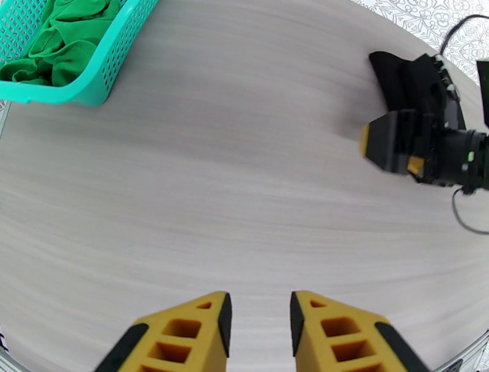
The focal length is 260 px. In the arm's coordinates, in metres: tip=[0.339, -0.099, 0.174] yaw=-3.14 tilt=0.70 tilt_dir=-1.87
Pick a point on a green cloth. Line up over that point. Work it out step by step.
Green cloth: at (73, 26)
Where the gripper would land: (211, 259)
Gap right in the image ≈ -0.176 m
Gap up in the image ≈ 0.224 m
Image right, in the arm's axes = (cos(yaw), sin(yaw)) = (cos(-3.14), sin(-3.14)) = (-1.000, -0.002)
Image up, in the arm's axes = (-sin(yaw), cos(yaw)) = (0.002, -1.000)
Move = gap right × image right + gap up × image up = -0.176 × (-1.000, -0.002) + 0.224 × (0.002, -1.000) = (0.176, -0.224) m
Target = tip + move = (0.339, -0.099) + (0.176, -0.224) = (0.515, -0.323) m
Length of the move = √(0.176² + (-0.224)²) = 0.285 m
Lined up to begin with (within 0.02 m)? 0.285 ≥ 0.02, so no
